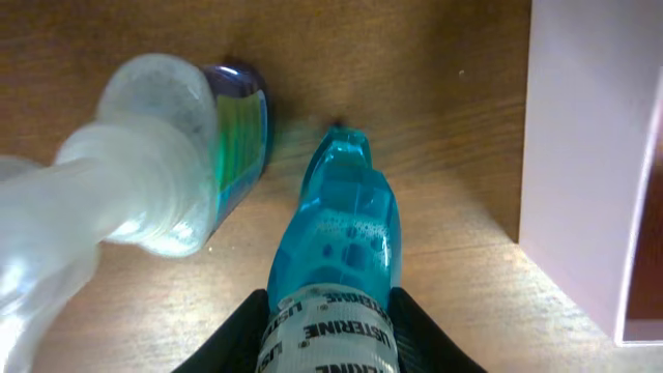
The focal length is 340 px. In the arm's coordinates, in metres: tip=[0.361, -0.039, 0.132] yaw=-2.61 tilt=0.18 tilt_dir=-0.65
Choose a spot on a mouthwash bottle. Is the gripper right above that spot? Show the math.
Mouthwash bottle: pixel (337, 238)
Spot straight below the gripper: (345, 177)
Gap right in the image ≈ 0.002 m
Gap up in the image ≈ 0.017 m (as if seen from straight overhead; perspective puts the point's pixel below the landing spot)
Image right, in the arm's axes = (cos(yaw), sin(yaw)) = (cos(-2.61), sin(-2.61)) = (-0.862, -0.507)
Image up, in the arm's axes = (-sin(yaw), cos(yaw)) = (0.507, -0.862)
Move = gap right · image right + gap up · image up = 0.002 · (-0.862, -0.507) + 0.017 · (0.507, -0.862) = (0.007, -0.016) m
New position = tip + move = (0.361, -0.039) + (0.007, -0.016) = (0.368, -0.055) m
Distance to move = √(0.007² + (-0.016)²) = 0.017 m
Lined up (within 0.02 m)? 0.017 < 0.02, so yes
